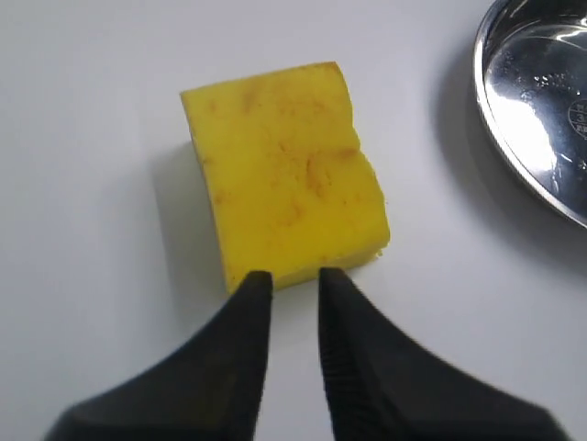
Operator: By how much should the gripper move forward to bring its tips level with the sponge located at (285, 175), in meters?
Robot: Looks like 0.146 m.
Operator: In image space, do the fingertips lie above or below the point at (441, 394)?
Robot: In the picture, the fingertips are above the point at (441, 394).
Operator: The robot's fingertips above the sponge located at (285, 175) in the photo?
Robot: No.
